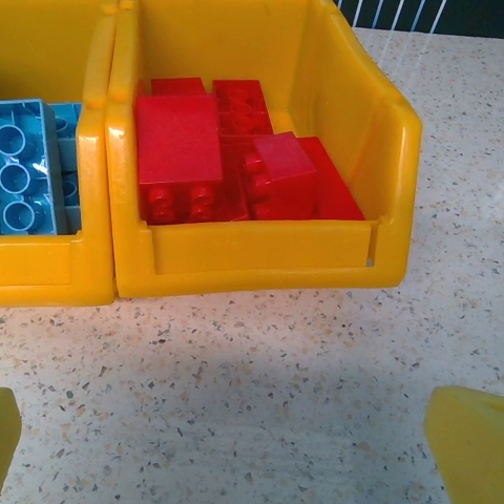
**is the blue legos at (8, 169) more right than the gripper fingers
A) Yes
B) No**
B)

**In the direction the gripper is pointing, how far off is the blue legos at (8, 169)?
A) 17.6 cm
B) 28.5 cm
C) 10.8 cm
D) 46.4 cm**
C)

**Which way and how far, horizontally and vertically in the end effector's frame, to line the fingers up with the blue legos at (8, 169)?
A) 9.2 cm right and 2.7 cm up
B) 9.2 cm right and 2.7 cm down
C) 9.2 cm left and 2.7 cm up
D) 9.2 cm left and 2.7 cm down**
C)

